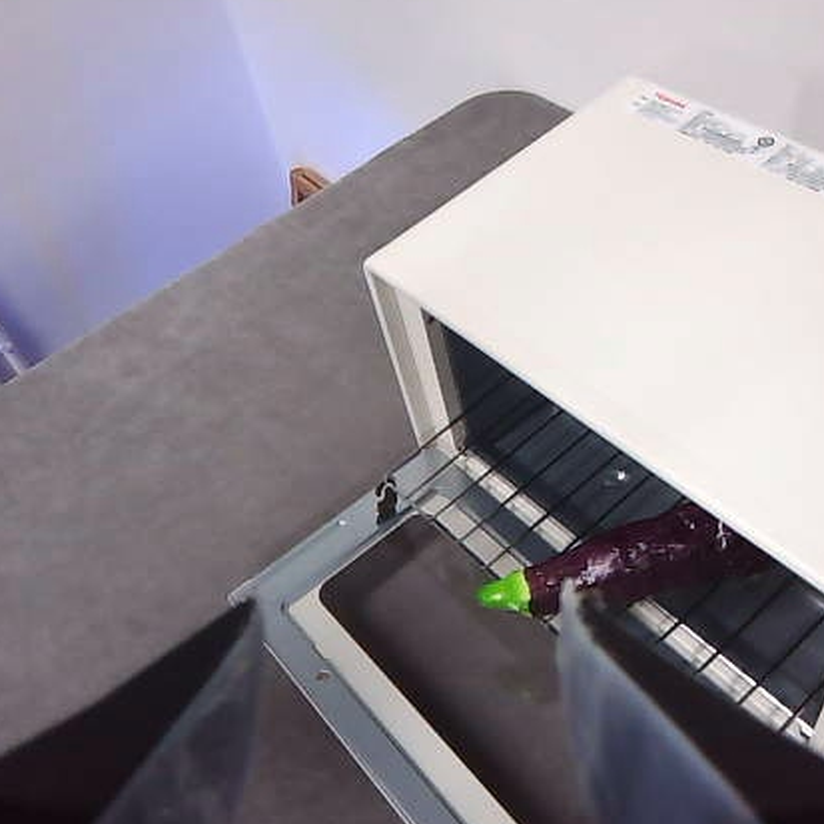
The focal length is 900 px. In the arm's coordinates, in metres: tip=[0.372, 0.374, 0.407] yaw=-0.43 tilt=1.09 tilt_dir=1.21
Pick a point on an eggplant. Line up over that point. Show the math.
Eggplant: pixel (643, 557)
Where the gripper would land: below the image
Gap right in the image ≈ 0.080 m
Gap up in the image ≈ 0.174 m
Image right, in the arm's axes = (cos(yaw), sin(yaw)) = (cos(-0.43), sin(-0.43)) = (0.909, -0.417)
Image up, in the arm's axes = (-sin(yaw), cos(yaw)) = (0.417, 0.909)
Move = gap right × image right + gap up × image up = 0.080 × (0.909, -0.417) + 0.174 × (0.417, 0.909) = (0.145, 0.125) m
New position = tip + move = (0.372, 0.374) + (0.145, 0.125) = (0.517, 0.499) m
Length of the move = √(0.145² + 0.125²) = 0.191 m
Lined up already (within 0.02 m)? 0.191 ≥ 0.02, so no
